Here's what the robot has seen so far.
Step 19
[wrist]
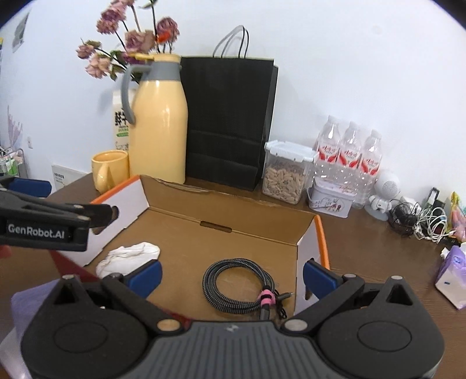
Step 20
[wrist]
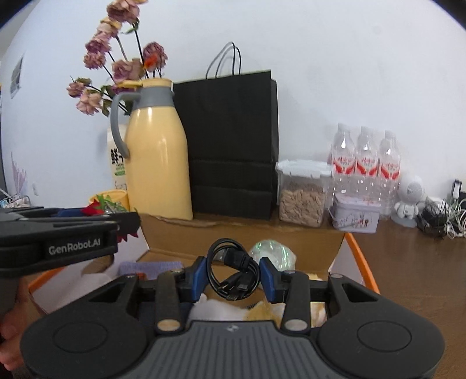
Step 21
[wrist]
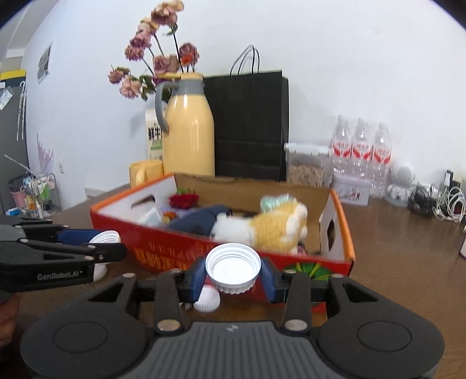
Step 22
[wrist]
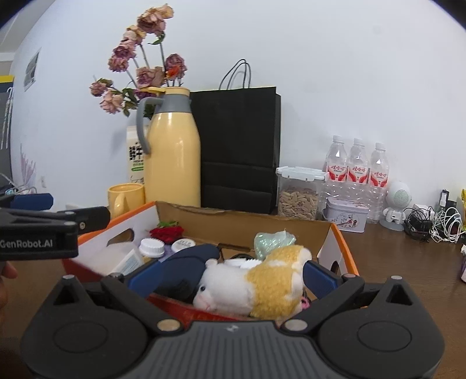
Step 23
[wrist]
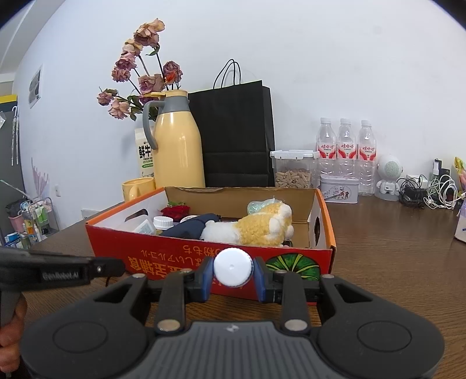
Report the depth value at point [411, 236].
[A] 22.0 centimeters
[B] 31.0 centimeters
[B] 31.0 centimeters
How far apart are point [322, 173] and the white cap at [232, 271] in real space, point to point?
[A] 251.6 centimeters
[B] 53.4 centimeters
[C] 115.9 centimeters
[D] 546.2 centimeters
[B] 53.4 centimeters
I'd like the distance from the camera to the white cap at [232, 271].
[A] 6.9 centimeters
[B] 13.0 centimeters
[B] 13.0 centimeters
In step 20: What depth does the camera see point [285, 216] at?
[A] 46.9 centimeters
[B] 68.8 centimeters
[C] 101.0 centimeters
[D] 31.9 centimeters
[A] 46.9 centimeters
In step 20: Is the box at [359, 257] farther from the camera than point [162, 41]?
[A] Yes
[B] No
[B] No
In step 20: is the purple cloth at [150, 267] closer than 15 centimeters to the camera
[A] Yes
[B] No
[B] No
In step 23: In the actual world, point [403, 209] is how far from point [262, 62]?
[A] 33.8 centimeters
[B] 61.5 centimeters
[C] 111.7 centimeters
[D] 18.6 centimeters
[B] 61.5 centimeters
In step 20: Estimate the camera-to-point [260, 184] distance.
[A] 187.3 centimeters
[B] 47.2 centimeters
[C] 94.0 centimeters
[B] 47.2 centimeters
